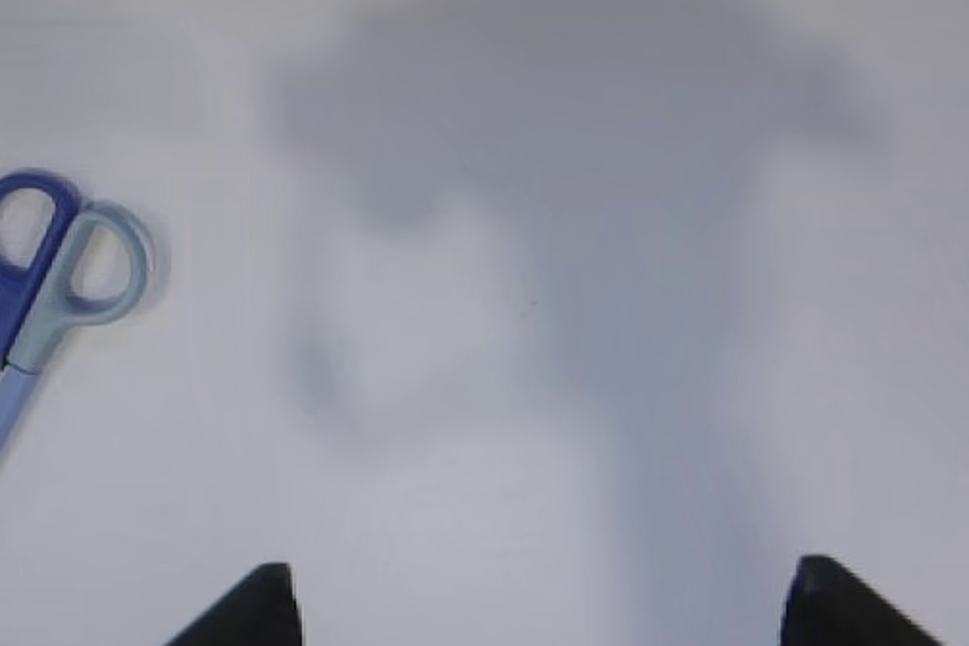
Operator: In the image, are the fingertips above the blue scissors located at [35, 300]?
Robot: No.
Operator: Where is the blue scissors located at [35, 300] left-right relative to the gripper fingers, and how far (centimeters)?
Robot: 14.4 centimeters left.
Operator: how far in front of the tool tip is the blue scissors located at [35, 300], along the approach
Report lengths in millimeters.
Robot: 170 millimeters.
